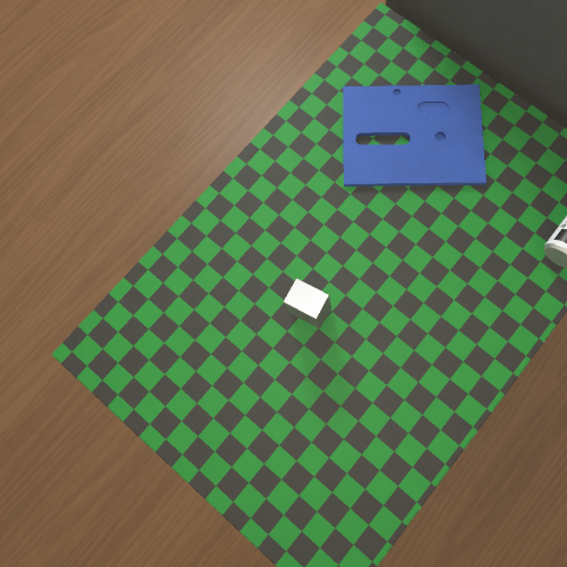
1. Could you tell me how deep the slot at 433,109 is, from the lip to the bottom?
About 0.3 cm.
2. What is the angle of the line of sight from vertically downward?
About 14°.
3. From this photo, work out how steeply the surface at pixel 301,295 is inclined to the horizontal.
About 0°.
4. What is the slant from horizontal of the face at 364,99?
About 0°.
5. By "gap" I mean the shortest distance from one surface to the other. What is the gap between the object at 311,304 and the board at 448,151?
About 17.9 cm.
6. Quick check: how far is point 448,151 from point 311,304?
About 33.9 cm.
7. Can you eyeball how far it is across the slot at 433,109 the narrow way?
About 2.7 cm.
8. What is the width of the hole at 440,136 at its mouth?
About 1.7 cm.
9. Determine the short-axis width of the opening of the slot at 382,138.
About 2.1 cm.
